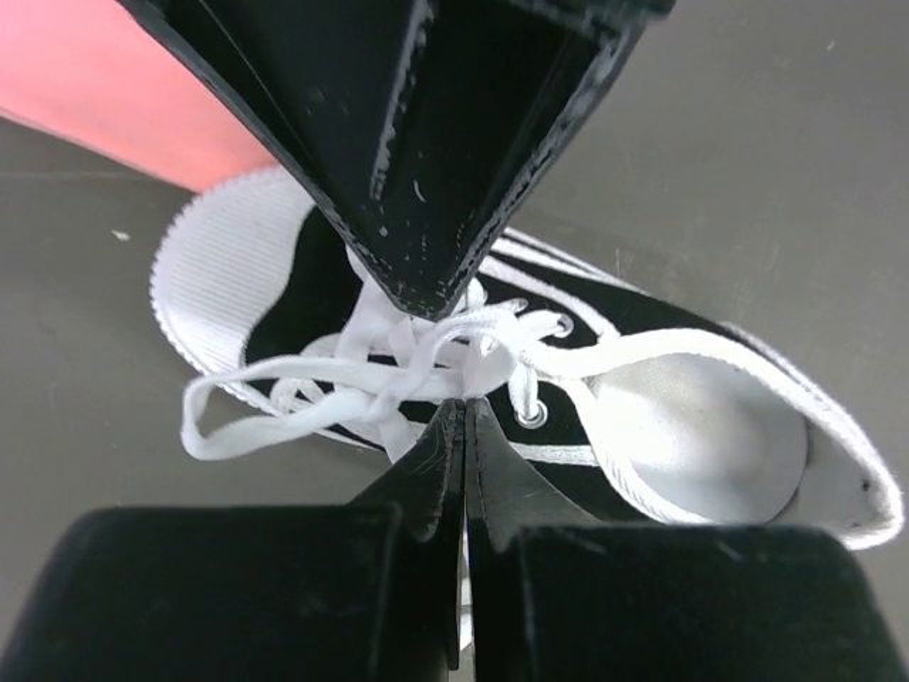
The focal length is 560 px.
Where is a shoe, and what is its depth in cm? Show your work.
Location: (702, 425)
Endpoints: (153, 302), (827, 395)
Size in the image = √((827 − 153)² + (395 − 302)²) = 680 px
True size ≈ 21.2 cm
Distance = focal length × true size ÷ size in the image = 560 × 21.2 ÷ 680 = 17.5 cm
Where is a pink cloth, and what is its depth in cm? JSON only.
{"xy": [87, 78], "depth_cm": 20.8}
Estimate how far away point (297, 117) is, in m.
0.09
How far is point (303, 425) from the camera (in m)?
0.18
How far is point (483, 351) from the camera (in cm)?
15.4
